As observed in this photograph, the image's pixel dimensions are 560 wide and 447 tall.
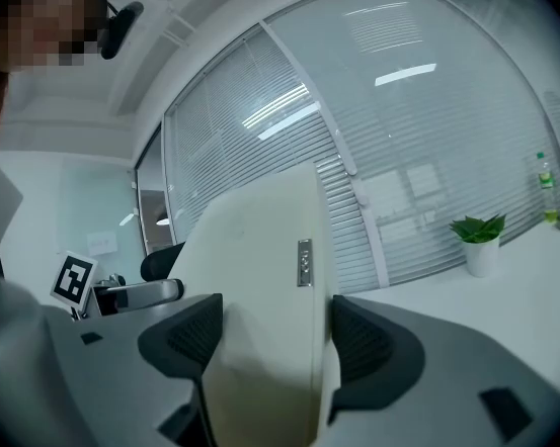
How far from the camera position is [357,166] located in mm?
424

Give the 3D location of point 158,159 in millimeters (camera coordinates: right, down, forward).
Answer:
(-1166, -620, 1170)

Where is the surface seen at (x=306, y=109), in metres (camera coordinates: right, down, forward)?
(0.101, -0.434, 0.498)

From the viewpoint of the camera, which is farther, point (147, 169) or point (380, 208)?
point (147, 169)

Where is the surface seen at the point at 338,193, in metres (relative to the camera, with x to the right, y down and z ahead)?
(0.194, -0.099, 0.481)

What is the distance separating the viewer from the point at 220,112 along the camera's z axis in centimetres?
70.0

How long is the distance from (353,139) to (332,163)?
10.5 centimetres

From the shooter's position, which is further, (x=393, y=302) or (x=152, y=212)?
(x=152, y=212)

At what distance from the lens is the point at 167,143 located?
0.954 metres

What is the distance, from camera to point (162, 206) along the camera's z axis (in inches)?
47.69

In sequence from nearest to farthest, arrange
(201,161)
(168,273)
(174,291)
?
(174,291), (168,273), (201,161)

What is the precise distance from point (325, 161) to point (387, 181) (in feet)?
0.688

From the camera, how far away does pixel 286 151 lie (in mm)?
552

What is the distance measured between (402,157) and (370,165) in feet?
0.341

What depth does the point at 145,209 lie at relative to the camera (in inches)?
54.78

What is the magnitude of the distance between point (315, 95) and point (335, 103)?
85 mm

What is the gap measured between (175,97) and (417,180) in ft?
5.349

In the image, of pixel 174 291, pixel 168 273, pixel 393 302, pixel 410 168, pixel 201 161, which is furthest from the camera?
pixel 201 161

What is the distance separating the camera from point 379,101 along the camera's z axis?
1.196ft

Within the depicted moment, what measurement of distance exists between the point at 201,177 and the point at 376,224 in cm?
85.0

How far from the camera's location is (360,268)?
1.515 feet

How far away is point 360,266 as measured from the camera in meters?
0.462
